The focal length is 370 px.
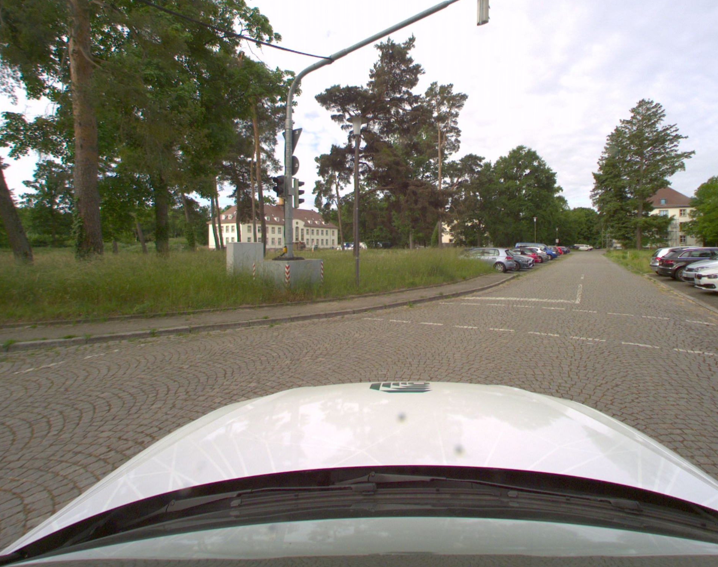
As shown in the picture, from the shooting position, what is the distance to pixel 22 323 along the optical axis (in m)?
7.93

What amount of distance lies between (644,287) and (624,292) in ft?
7.11

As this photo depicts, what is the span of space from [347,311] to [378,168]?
15.1 m

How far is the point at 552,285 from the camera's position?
1387 cm

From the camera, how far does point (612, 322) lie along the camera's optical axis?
6964 millimetres

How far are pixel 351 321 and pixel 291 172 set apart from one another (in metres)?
5.17

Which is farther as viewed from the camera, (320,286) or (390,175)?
(390,175)

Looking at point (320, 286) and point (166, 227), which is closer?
point (320, 286)

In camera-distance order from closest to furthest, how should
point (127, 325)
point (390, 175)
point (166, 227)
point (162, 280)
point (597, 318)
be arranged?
point (597, 318)
point (127, 325)
point (162, 280)
point (166, 227)
point (390, 175)

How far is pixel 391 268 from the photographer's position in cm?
1289

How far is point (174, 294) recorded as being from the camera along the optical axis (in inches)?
365

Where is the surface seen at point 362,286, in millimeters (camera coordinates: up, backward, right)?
(-83, -11471, 182)

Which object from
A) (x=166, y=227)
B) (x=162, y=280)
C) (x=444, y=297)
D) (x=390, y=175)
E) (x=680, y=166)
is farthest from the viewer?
(x=680, y=166)

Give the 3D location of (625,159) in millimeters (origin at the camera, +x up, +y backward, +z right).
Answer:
(23668, -64172, 51818)

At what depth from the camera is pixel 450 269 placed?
15.0 m

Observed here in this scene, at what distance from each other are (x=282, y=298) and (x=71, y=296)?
435 centimetres

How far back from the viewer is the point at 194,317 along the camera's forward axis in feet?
28.4

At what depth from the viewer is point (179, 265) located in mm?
10521

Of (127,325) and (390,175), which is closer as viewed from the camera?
(127,325)

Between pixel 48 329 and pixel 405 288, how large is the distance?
29.0ft

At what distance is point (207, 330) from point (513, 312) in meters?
6.59

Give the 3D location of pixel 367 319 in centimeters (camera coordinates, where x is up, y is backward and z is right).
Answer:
(-75, -815, 23)

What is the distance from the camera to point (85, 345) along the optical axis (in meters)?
7.00
